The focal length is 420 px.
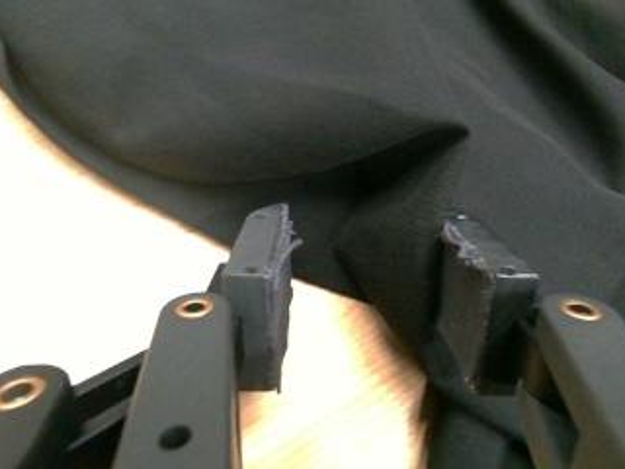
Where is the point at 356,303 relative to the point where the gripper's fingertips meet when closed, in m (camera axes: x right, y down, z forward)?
(0.001, 0.013, 0.006)

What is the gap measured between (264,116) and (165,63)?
0.031 meters

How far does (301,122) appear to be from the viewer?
11.7cm

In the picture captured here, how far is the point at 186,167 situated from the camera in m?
0.109

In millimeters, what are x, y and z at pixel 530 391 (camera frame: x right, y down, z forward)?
(36, 26, 70)

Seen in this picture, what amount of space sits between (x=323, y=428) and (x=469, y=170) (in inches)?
3.93

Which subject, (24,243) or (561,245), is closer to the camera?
(24,243)

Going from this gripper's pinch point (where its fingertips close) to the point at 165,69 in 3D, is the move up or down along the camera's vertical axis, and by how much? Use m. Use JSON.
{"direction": "up", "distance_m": 0.050}

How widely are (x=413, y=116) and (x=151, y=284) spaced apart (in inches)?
3.14

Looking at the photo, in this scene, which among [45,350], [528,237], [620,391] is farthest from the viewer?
[528,237]

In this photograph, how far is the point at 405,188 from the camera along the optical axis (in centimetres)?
10.5

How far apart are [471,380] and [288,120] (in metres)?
0.078

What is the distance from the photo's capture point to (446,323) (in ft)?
0.309

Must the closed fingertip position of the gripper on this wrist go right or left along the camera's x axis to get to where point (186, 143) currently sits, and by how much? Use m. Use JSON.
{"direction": "left", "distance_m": 0.043}

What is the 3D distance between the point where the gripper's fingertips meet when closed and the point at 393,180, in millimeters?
23

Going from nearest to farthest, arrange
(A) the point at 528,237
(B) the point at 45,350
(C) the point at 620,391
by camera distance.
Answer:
(C) the point at 620,391 → (B) the point at 45,350 → (A) the point at 528,237

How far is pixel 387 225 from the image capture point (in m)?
0.103

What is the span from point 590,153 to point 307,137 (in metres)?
0.139

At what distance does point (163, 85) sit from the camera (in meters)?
0.110

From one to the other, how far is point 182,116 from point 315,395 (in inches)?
3.23

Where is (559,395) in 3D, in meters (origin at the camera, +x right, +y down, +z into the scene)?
(0.038, 0.025, 0.065)

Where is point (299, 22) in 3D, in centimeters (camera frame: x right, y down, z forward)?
(-0.4, -6.5, 12.8)

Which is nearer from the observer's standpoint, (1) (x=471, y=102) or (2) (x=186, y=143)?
(2) (x=186, y=143)

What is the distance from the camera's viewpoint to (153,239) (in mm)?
116

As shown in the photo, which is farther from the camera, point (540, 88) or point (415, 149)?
point (540, 88)

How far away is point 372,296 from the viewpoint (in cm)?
11.1

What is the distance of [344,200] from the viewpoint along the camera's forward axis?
125 millimetres
